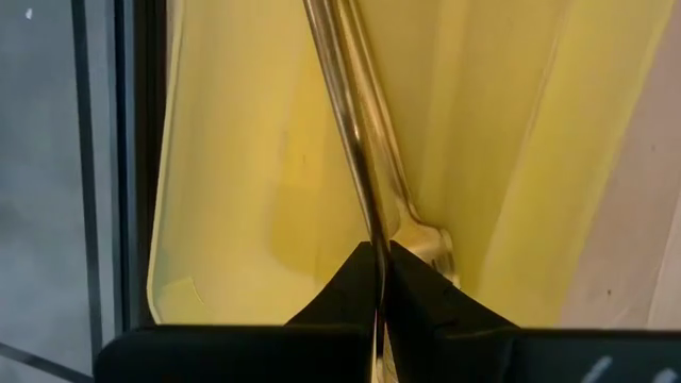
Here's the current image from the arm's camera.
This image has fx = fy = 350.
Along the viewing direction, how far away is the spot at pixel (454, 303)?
roughly 6.6 cm

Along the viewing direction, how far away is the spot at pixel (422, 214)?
roughly 15.4 cm

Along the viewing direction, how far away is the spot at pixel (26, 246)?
roughly 25.1 cm

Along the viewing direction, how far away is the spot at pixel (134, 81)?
roughly 17.9 cm

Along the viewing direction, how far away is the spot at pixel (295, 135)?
roughly 16.9 cm

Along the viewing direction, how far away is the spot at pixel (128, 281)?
roughly 19.7 cm

